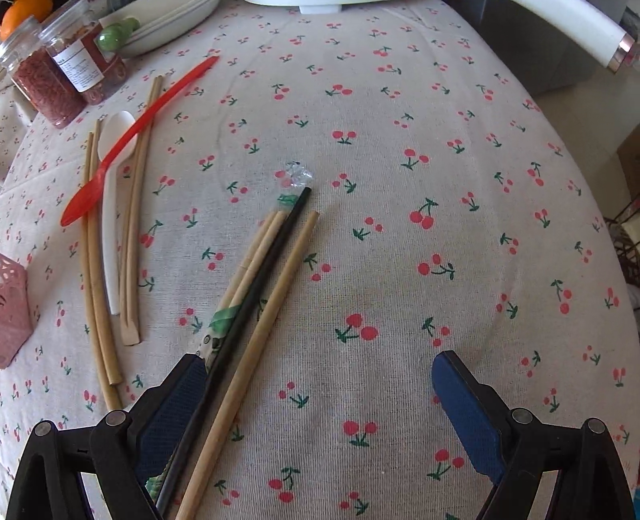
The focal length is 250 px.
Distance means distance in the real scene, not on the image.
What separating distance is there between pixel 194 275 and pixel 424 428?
130mm

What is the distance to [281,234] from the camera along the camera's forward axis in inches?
5.57

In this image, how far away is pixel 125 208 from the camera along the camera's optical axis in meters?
0.16

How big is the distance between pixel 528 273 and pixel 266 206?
0.461 feet

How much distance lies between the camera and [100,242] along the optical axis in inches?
6.04

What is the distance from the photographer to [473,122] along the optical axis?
159 millimetres

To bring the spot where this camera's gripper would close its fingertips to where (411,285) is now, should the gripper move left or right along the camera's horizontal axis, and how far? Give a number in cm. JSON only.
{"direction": "right", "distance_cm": 3.9}

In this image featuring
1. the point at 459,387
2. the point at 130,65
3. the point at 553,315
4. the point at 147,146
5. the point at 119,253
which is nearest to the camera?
the point at 459,387

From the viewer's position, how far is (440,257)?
0.435 feet

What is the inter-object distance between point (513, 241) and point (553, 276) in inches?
1.19

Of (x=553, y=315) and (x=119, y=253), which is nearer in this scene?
(x=553, y=315)

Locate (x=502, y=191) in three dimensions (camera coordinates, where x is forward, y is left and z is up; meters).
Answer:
(0.141, -0.102, 0.043)

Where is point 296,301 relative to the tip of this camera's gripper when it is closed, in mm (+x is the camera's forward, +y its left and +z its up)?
(3, 12, 22)

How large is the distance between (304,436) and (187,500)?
71 mm

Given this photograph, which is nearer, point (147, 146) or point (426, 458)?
point (426, 458)

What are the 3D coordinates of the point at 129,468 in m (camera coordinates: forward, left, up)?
(0.048, 0.046, -0.048)

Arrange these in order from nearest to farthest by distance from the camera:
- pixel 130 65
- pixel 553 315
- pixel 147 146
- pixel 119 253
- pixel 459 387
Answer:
pixel 459 387, pixel 553 315, pixel 119 253, pixel 147 146, pixel 130 65

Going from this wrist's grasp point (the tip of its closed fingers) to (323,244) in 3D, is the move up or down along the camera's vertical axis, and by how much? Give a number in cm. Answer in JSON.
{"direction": "up", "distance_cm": 4.8}

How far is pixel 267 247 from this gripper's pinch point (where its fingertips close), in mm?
55

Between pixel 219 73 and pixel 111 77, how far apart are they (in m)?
0.14

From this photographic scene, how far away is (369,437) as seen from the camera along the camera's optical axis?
0.358 ft

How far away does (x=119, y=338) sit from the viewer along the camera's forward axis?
13.2cm

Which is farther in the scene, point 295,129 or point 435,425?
point 295,129

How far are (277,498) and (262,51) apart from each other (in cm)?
30.6

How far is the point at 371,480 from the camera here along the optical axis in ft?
0.34

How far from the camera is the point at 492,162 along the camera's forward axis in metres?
0.15

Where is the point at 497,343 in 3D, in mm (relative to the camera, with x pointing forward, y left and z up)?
(116, -80, -34)
